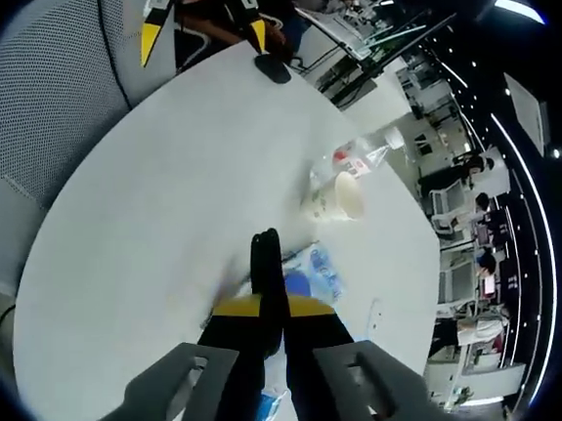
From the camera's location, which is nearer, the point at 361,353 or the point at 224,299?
the point at 361,353

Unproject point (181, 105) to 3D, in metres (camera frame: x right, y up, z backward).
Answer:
(-0.155, 0.163, -0.266)

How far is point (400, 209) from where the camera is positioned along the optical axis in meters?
0.58

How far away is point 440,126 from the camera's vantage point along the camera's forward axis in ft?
12.09

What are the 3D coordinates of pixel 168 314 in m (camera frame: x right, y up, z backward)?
(-0.126, -0.118, -0.187)

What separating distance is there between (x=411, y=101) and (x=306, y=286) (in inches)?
226.47

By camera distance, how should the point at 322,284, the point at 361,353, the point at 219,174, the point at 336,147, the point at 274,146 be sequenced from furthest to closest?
the point at 336,147
the point at 274,146
the point at 322,284
the point at 219,174
the point at 361,353

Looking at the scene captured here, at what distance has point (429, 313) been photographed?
58.5 cm

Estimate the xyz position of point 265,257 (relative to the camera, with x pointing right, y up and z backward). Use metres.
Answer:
(-0.010, -0.029, -0.127)

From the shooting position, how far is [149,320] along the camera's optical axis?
6.73 inches

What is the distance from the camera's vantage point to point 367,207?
0.46 meters

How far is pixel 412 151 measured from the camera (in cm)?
352.8

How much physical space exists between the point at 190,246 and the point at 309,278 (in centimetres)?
17.6

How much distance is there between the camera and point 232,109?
1.046 ft

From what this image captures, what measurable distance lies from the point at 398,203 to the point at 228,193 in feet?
1.78

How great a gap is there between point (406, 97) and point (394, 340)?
223.9 cm

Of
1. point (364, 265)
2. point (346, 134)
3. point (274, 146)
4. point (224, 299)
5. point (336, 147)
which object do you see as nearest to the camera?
point (224, 299)

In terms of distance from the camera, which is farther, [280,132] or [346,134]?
[346,134]

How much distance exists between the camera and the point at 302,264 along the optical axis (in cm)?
29.9

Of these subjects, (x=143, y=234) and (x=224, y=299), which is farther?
(x=224, y=299)

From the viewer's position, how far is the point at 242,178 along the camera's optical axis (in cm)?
29.6

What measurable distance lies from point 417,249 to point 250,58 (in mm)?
775

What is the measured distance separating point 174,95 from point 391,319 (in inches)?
26.22
